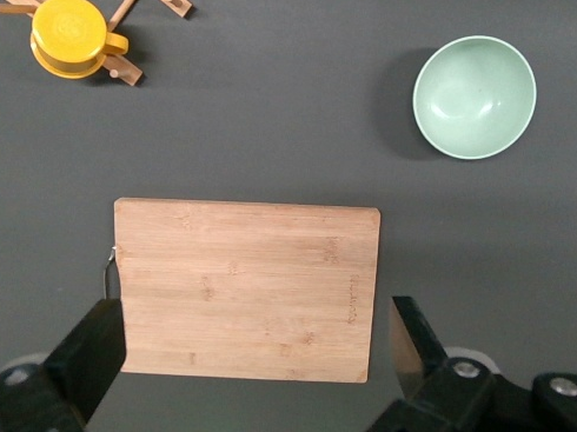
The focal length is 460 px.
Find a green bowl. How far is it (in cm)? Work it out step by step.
Pixel: (473, 99)
Edge pixels: (429, 142), (518, 53)
Apparent size = √((518 − 429)² + (142 − 53)²) = 126 px
Actual size ≈ 13.4 cm
Distance = focal length × actual size / apparent size = 460 × 13.4 / 126 = 48.9 cm
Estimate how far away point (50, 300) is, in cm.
60.2
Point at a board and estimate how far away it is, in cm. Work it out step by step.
Pixel: (240, 290)
Edge pixels: (120, 285), (373, 295)
Apparent size = √((373 − 120)² + (295 − 285)²) = 253 px
Actual size ≈ 32.4 cm
Distance = focal length × actual size / apparent size = 460 × 32.4 / 253 = 58.9 cm
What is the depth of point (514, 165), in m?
0.565
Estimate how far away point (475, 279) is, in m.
0.590
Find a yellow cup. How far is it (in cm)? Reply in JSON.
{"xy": [73, 40], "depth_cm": 44.1}
